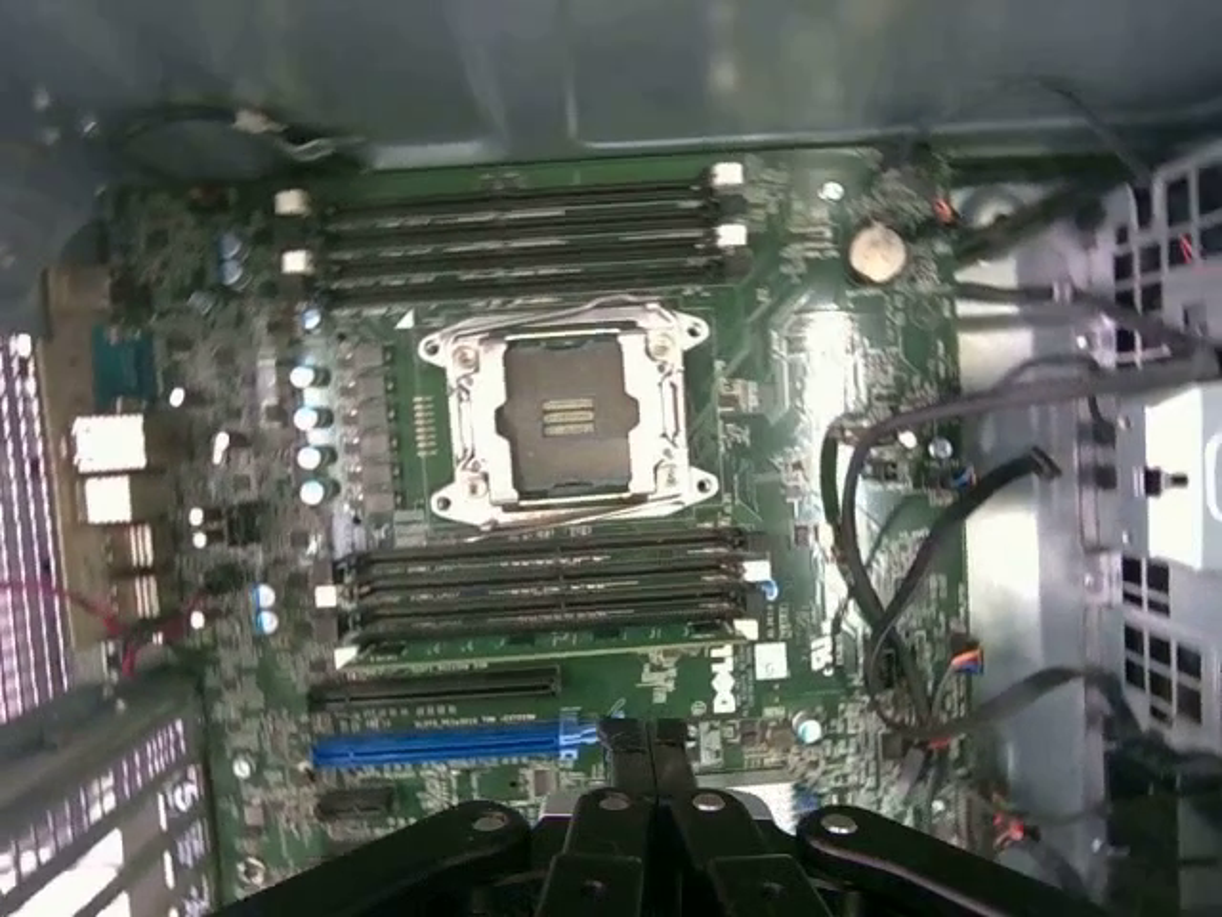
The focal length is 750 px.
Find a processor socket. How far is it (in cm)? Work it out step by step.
Pixel: (566, 400)
Endpoints: (452, 422), (684, 406)
Apparent span = √((684 − 452)² + (422 − 406)²) = 233 px
Real span ≈ 8.3 cm
Distance from the camera = focal length × real span / apparent span = 750 × 8.3 / 233 = 26.7 cm
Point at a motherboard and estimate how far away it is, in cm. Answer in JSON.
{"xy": [464, 495], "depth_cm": 26.9}
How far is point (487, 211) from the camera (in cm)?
26.6
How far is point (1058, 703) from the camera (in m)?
0.293
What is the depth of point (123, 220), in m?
0.268
